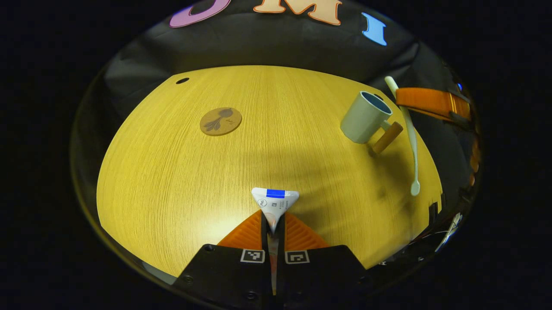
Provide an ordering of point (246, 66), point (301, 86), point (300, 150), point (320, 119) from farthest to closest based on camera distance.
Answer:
point (246, 66) → point (301, 86) → point (320, 119) → point (300, 150)

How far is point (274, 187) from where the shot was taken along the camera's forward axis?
0.585ft

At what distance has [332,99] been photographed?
316 millimetres

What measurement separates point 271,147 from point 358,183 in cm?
15.8

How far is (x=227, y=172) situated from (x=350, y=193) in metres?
0.19

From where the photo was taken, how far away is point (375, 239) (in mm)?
145

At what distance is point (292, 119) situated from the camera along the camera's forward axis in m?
0.25

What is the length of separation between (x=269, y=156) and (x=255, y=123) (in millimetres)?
77

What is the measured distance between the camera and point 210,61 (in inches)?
15.34

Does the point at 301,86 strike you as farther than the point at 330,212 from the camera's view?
Yes

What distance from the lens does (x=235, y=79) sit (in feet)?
1.07

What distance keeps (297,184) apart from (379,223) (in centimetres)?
17.5

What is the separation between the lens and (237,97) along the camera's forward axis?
27.3cm

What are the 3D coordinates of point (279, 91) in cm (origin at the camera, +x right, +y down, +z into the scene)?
(0.8, -18.1, 29.9)

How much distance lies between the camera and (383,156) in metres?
0.24

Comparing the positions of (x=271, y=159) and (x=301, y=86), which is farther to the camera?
(x=301, y=86)

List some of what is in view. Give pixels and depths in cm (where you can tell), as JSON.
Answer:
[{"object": "counter", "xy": [172, 172], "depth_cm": 16.8}, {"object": "brush", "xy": [409, 133]}, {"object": "toothpaste tube", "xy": [275, 203], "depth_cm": 12.6}]

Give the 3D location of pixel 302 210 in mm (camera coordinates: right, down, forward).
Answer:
(34, 79, 167)
